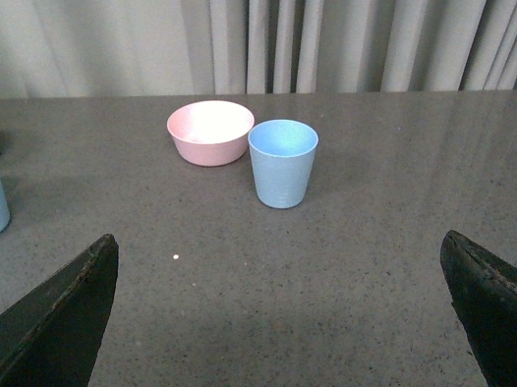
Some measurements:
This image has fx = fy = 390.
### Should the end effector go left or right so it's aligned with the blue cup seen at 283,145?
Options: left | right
right

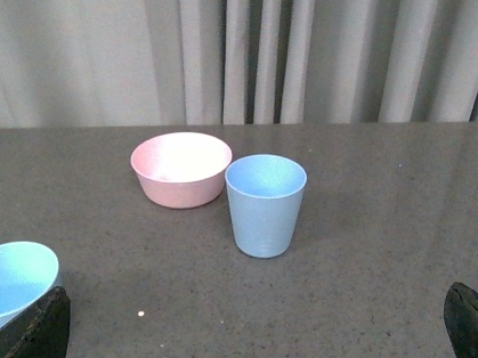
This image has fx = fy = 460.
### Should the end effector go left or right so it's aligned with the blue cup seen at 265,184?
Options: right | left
right

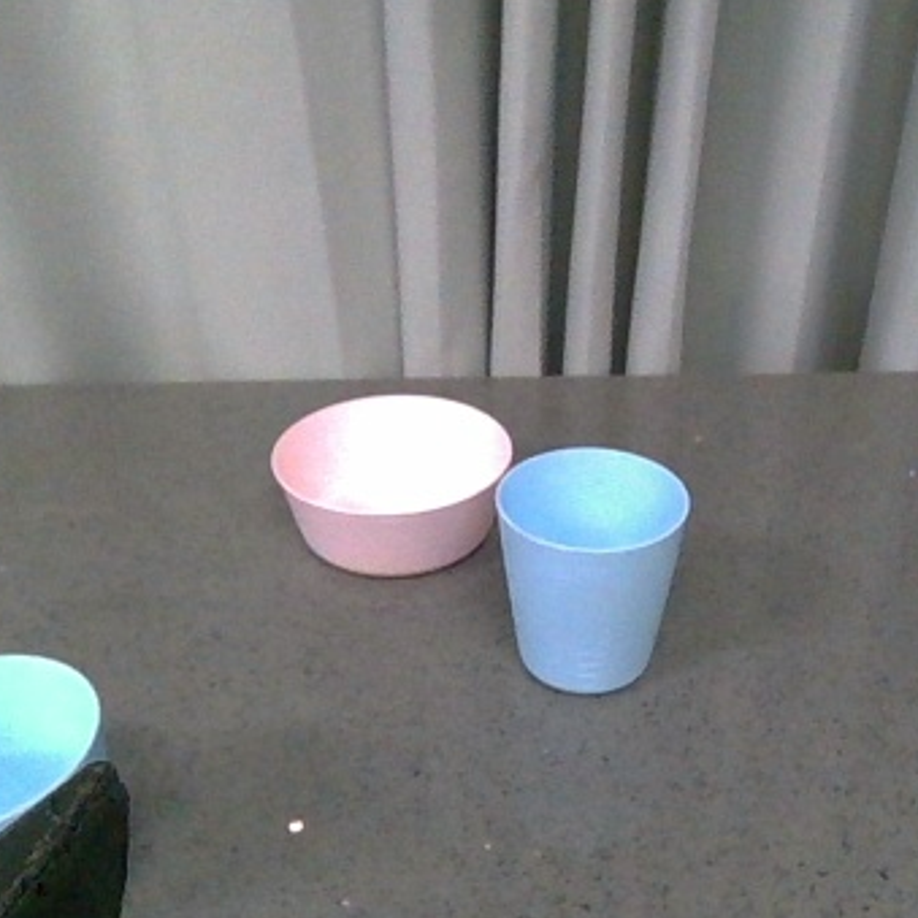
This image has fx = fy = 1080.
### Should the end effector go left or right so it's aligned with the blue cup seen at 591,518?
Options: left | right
right

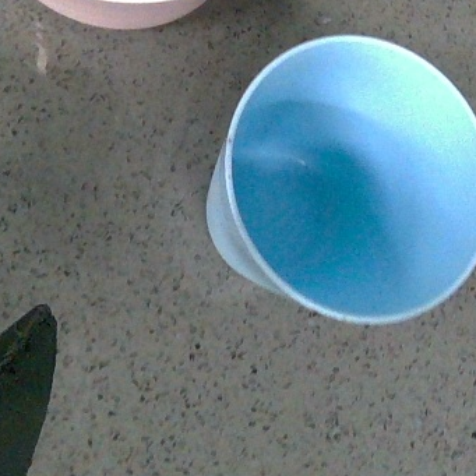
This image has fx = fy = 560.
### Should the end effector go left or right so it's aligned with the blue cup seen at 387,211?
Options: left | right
right

